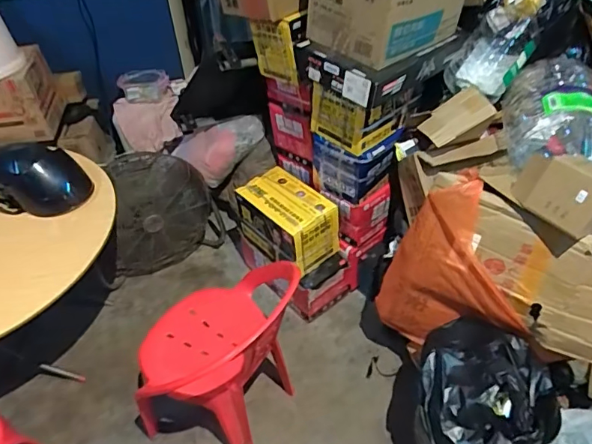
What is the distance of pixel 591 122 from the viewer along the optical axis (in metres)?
1.309

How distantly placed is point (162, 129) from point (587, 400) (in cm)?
179.7

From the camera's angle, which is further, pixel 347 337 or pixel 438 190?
pixel 347 337

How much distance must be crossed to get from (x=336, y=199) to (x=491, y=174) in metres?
0.592

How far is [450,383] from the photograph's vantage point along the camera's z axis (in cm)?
113.2

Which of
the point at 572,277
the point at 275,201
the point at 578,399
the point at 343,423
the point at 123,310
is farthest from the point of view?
the point at 123,310

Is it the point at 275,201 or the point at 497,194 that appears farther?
the point at 275,201

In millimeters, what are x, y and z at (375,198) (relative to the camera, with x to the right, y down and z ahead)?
(275, -81, 1687)

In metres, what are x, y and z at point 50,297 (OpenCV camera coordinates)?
(-0.619, 0.190, 1.236)

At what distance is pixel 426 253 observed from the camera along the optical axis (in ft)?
4.097

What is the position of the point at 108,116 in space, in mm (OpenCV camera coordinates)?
(-822, -461, 2143)

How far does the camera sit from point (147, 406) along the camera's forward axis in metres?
1.545

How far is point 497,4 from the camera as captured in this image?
1528 millimetres

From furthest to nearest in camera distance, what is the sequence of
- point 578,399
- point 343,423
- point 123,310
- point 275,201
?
point 123,310 → point 275,201 → point 343,423 → point 578,399

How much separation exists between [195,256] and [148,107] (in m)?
0.678

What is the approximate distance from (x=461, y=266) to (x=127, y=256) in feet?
4.205

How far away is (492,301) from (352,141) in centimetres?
59.5

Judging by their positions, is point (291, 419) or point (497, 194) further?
point (291, 419)

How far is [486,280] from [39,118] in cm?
163.9

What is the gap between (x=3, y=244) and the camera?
146.0 centimetres

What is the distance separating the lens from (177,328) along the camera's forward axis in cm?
144.8

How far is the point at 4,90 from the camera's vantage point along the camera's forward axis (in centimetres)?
171.4

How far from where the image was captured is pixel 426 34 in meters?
1.376
